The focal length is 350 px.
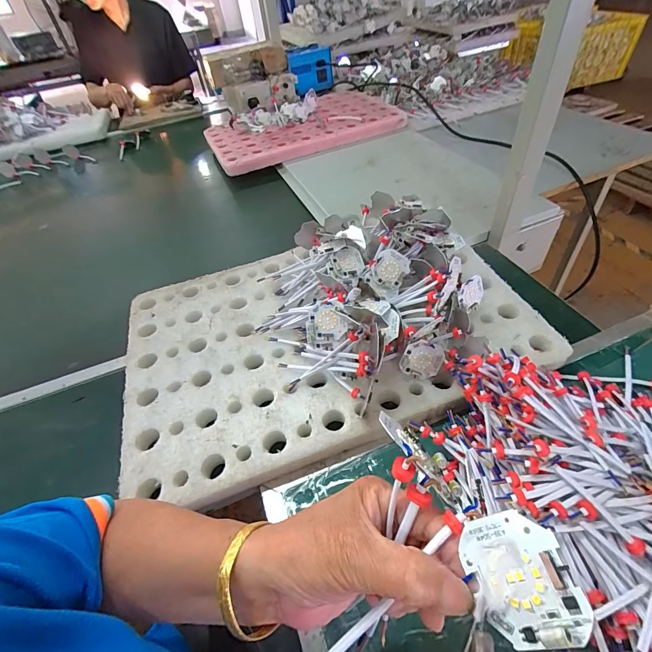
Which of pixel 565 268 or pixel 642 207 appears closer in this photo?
pixel 565 268

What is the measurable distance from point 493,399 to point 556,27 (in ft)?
1.467

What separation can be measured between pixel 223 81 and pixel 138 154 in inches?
16.19

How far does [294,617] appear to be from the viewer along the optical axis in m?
0.193

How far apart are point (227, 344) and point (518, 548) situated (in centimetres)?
41.7

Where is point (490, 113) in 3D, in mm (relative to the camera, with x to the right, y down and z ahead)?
(521, -673, 1114)

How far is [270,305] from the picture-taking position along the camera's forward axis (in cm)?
54.3

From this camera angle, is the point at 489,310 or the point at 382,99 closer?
the point at 489,310

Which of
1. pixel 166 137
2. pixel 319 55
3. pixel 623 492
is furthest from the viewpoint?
pixel 166 137

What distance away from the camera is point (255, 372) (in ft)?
1.525

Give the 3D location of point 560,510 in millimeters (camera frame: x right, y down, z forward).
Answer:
(192, 151, 288)

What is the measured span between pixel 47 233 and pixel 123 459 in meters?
0.890

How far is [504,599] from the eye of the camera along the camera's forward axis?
0.154 metres

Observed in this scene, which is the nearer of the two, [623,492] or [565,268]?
[623,492]

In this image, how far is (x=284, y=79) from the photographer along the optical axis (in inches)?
49.16

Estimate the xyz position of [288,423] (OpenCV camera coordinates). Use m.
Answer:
(-0.043, 0.113, 0.409)

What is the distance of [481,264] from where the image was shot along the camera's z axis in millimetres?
539

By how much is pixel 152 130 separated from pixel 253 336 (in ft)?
4.533

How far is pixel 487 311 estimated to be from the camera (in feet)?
1.608

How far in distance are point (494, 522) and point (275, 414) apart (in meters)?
0.288

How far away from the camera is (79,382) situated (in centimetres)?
52.7

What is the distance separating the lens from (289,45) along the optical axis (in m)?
1.552

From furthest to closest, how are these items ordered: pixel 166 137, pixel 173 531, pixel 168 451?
pixel 166 137 → pixel 168 451 → pixel 173 531
